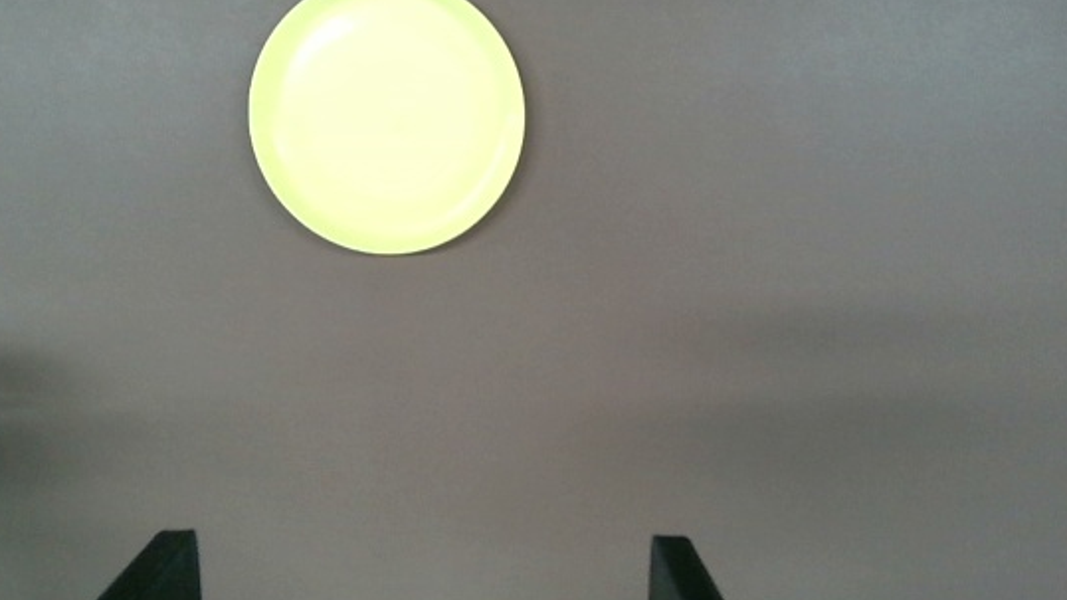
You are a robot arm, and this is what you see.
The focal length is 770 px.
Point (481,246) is 0 mm above the table.
